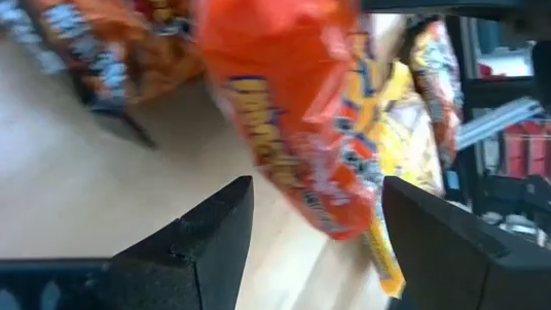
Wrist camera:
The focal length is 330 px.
Prompt: Find the left/right offset of the dark brown-red Maruchan packet at (87, 0) relative to the tips of the gripper.
Response: 0.063 metres left.

